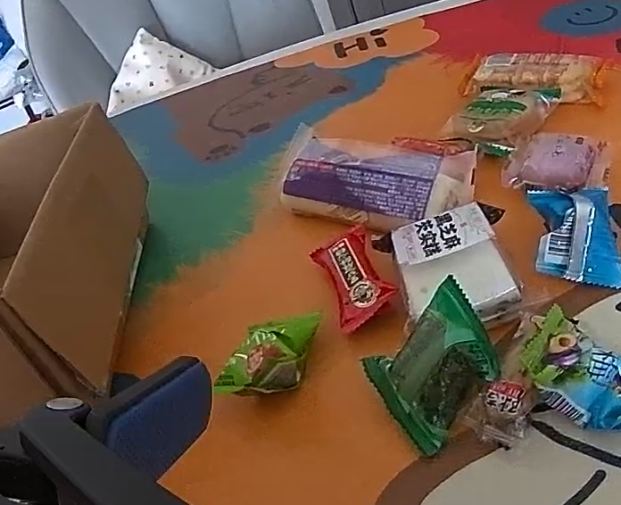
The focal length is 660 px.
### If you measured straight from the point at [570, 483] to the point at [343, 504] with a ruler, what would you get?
Straight line: 3.5 inches.

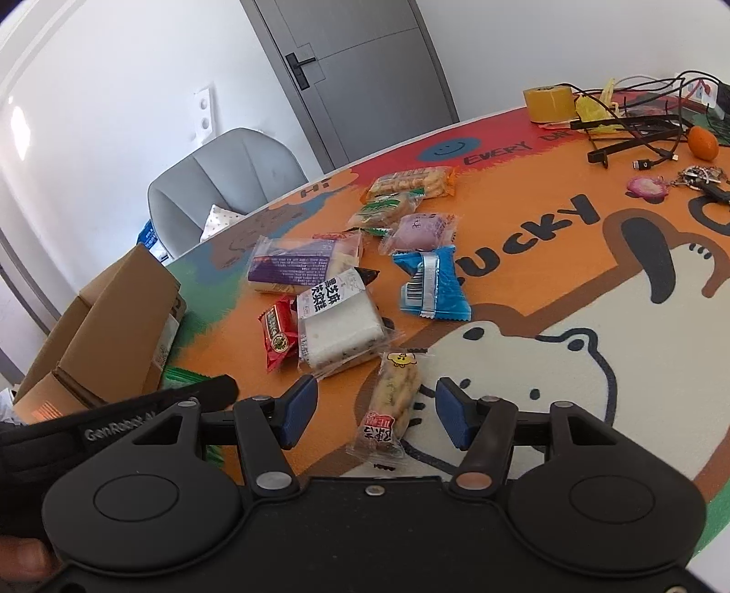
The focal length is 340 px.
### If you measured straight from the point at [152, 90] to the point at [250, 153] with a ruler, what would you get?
Straight line: 48.5 inches.

